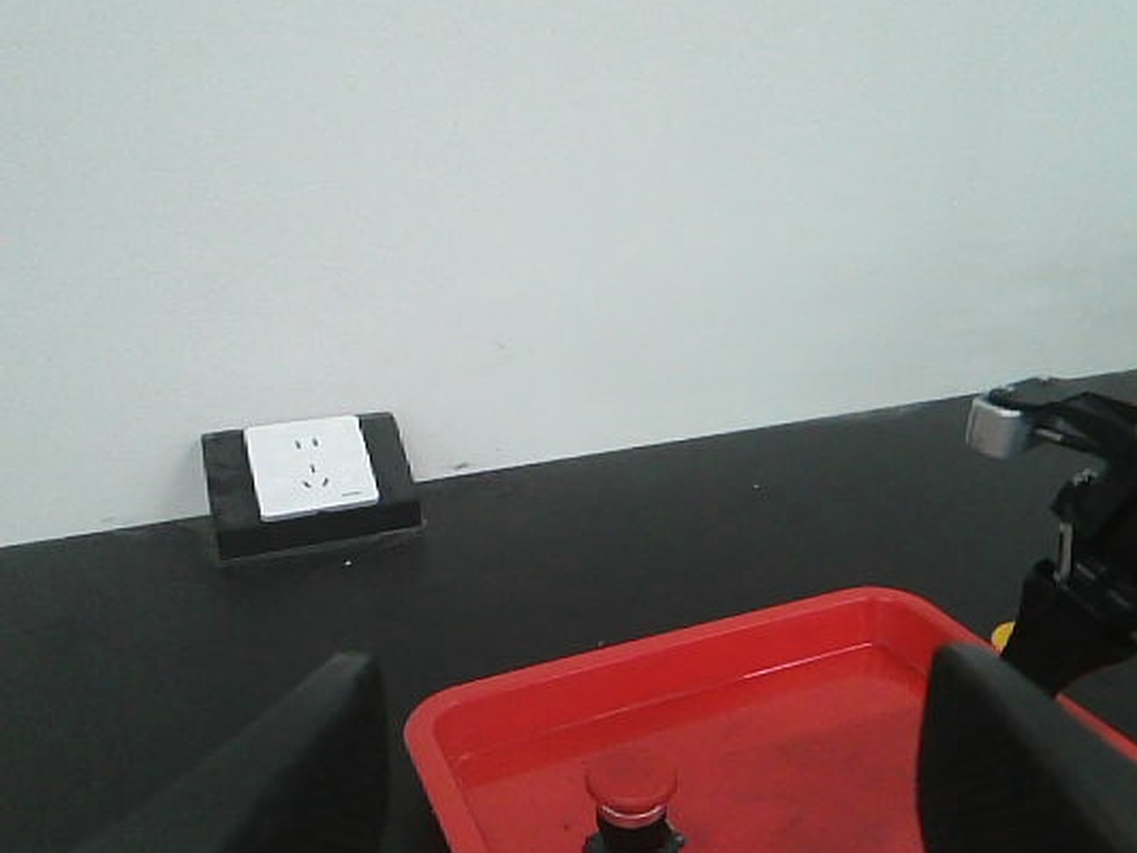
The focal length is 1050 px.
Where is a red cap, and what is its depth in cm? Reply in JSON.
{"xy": [629, 779], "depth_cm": 43.4}
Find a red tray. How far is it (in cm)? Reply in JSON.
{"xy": [785, 710], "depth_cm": 60.9}
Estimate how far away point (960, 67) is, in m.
1.004
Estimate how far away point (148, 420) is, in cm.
80.9
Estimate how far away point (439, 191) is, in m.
0.841
